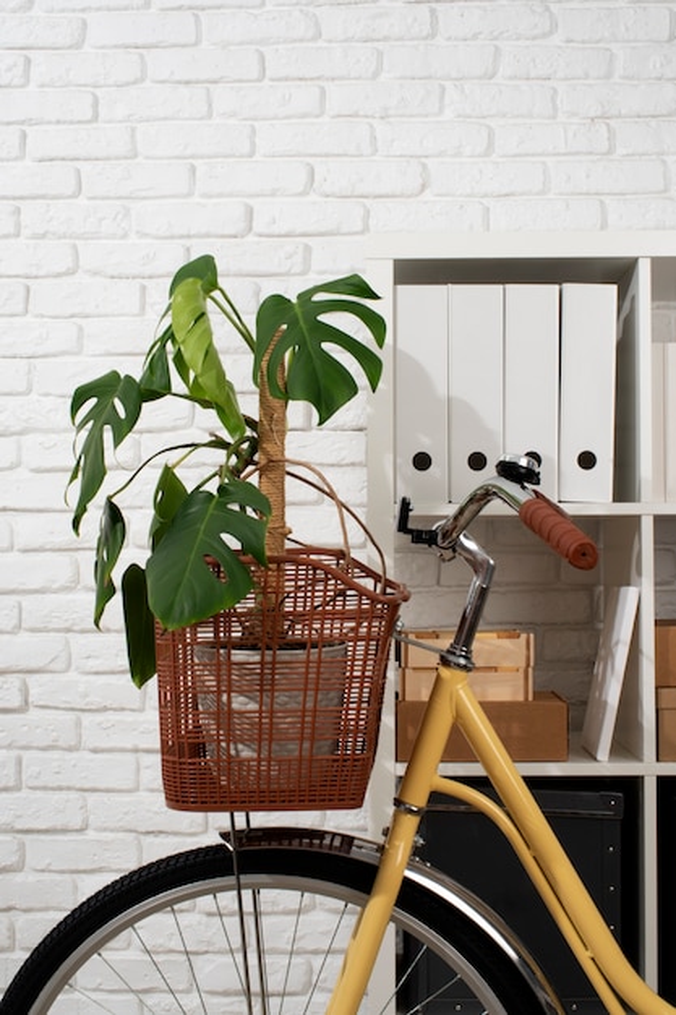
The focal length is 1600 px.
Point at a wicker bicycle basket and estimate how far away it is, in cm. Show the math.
Position in the image: (279, 688)
Edge pixels: (195, 808), (363, 565)
Span in the image = √((363 - 195)² + (808 - 565)²) = 295 px
Physical span ≈ 35.3 cm
Depth = focal length × physical span / span in the image = 1600 × 35.3 / 295 = 191.5 cm
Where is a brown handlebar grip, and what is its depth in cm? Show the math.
Position in the image: (560, 532)
Edge pixels: (526, 501), (595, 565)
Span in the image = √((595 - 526)² + (565 - 501)²) = 94 px
Physical span ≈ 10.6 cm
Depth = focal length × physical span / span in the image = 1600 × 10.6 / 94 = 180.4 cm
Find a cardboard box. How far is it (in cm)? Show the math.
Position in the image: (509, 725)
Edge pixels: (397, 732), (566, 727)
Span in the image = √((566 - 397)² + (732 - 727)²) = 169 px
Physical span ≈ 25.6 cm
Depth = focal length × physical span / span in the image = 1600 × 25.6 / 169 = 242.4 cm
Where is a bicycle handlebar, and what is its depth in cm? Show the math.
Position in the image: (519, 503)
Edge pixels: (401, 505), (594, 542)
Span in the image = √((594 - 401)² + (542 - 505)²) = 197 px
Physical span ≈ 23.4 cm
Depth = focal length × physical span / span in the image = 1600 × 23.4 / 197 = 190.1 cm
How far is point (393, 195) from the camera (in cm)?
287.4
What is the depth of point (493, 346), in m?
2.448
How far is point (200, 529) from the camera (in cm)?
181.7
